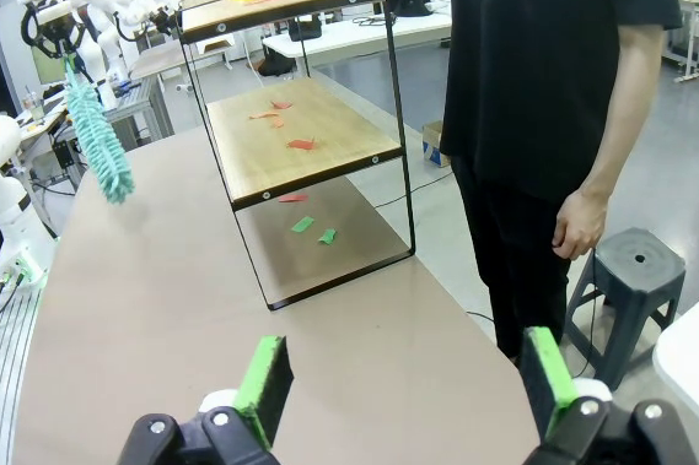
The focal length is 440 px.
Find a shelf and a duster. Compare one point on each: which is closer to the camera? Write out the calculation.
Shelf: pixel (296, 136), depth ≈ 57.4 cm
Duster: pixel (97, 144), depth ≈ 69.2 cm
Depths: 57.4 < 69.2
Closer to the camera: shelf
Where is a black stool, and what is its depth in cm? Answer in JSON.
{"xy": [634, 271], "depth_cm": 104.1}
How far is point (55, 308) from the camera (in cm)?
57.1
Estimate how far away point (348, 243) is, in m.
0.633
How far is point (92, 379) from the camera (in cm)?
45.0
